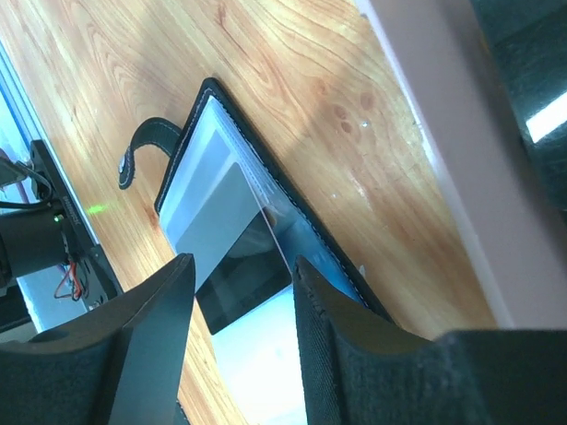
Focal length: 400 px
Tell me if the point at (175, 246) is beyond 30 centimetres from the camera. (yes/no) No
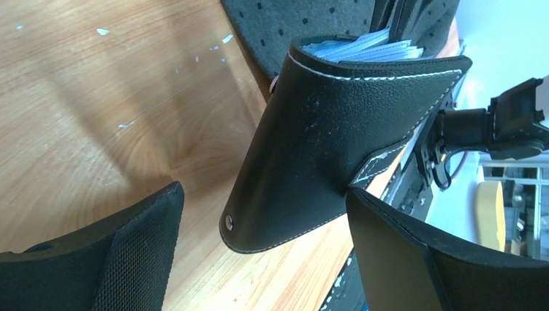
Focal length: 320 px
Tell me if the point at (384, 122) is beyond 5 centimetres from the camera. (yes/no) Yes
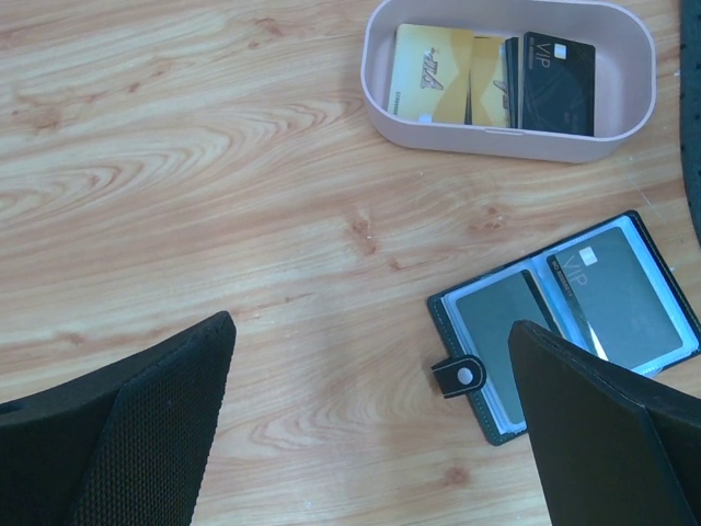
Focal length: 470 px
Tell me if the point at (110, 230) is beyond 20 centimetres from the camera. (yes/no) Yes
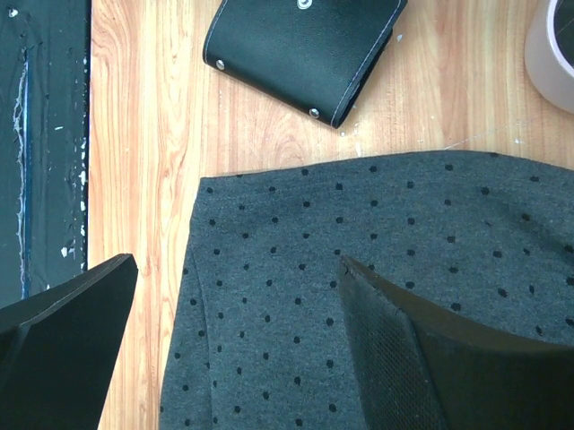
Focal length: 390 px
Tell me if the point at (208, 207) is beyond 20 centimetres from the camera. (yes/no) Yes
